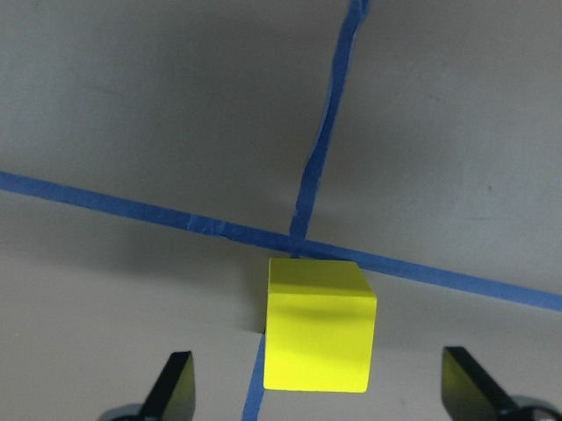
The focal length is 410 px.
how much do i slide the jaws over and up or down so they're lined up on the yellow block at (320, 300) right: 0.4 cm; up: 1.6 cm
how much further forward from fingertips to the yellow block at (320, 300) about 2.3 cm
